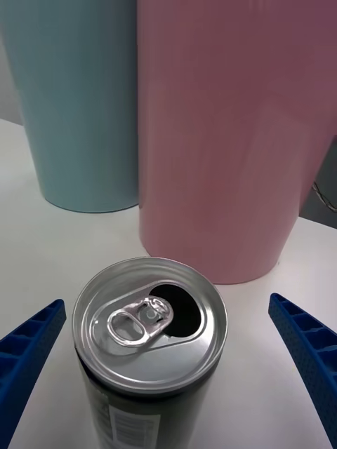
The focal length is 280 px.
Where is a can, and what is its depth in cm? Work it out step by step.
Pixel: (149, 344)
Edge pixels: (76, 353), (221, 353)
Size in pixels = 221 - 76 = 145 px
Physical size ≈ 4.4 cm
Distance = focal length * physical size / size in pixels = 280 * 4.4 / 145 = 8.5 cm
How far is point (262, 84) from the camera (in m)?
0.141
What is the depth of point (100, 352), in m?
0.083
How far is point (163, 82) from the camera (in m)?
0.164
